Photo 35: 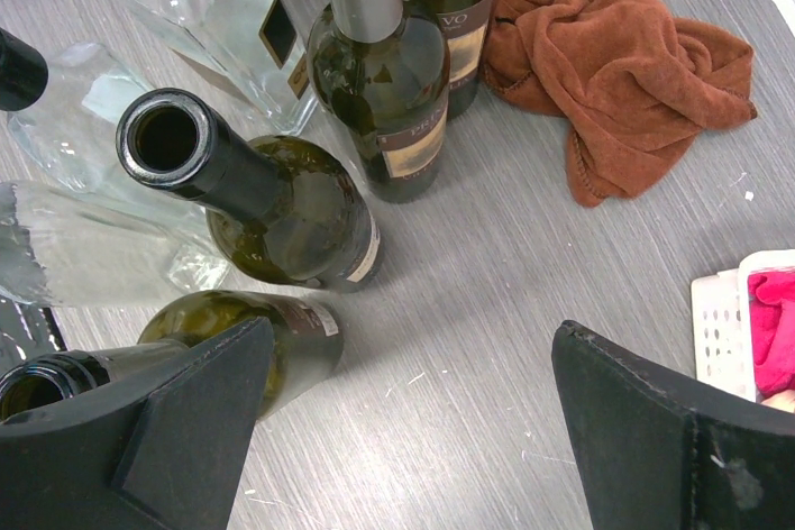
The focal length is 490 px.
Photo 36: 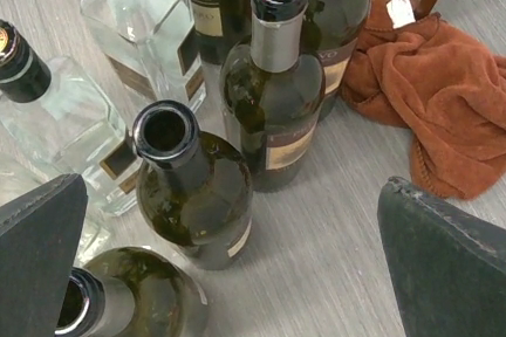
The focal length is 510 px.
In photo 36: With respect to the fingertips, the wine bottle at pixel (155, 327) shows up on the left side of the frame.
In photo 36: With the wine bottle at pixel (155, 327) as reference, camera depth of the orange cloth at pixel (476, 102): farther.
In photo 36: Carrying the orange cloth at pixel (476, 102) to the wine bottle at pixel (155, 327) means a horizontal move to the left in the frame.
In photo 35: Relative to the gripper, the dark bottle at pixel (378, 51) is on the left.
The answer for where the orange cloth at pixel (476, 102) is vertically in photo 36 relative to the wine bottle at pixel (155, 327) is up.
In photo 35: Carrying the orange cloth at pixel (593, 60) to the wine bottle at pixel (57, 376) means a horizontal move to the left in the frame.
